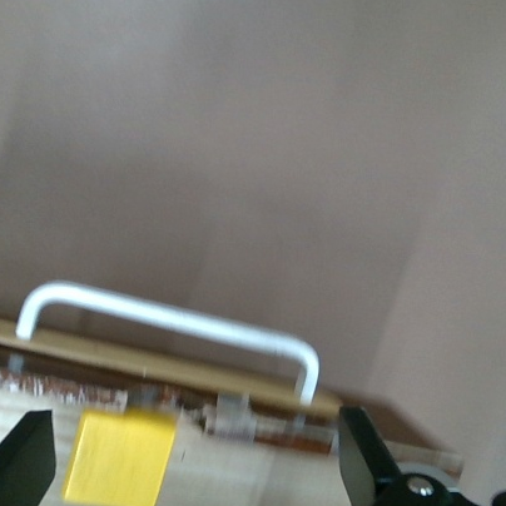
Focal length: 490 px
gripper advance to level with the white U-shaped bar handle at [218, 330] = 3.8 inches
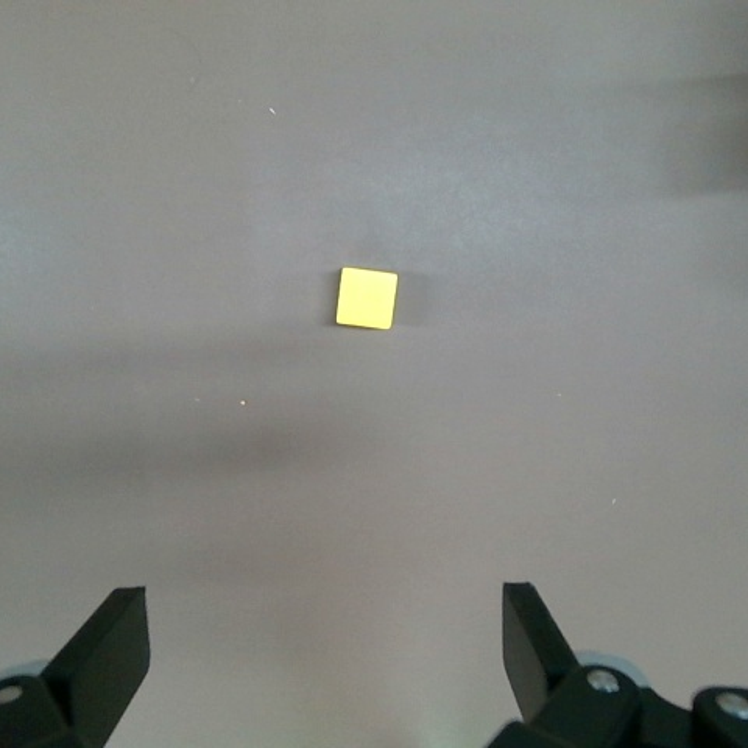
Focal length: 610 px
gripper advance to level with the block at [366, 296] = 15.3 inches
